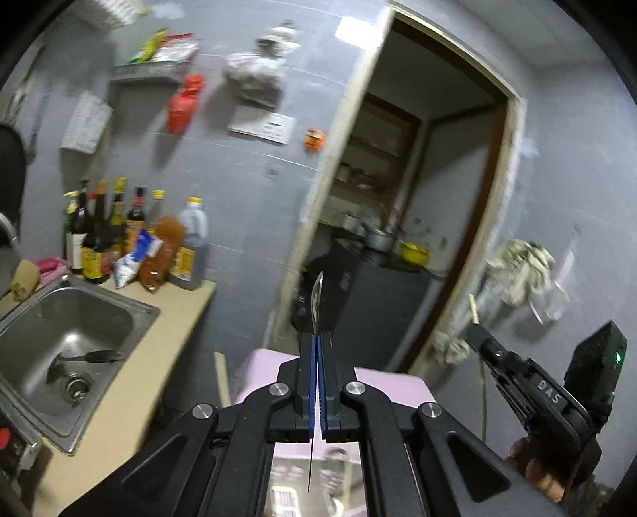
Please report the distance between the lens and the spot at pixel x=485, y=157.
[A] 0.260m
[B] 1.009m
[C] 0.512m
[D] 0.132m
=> B
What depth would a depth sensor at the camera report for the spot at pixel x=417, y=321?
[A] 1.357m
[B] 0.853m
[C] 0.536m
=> A
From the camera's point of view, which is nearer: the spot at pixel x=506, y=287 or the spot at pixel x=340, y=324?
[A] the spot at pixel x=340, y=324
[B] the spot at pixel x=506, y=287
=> B
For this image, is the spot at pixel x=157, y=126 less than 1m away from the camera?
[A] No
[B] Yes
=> B
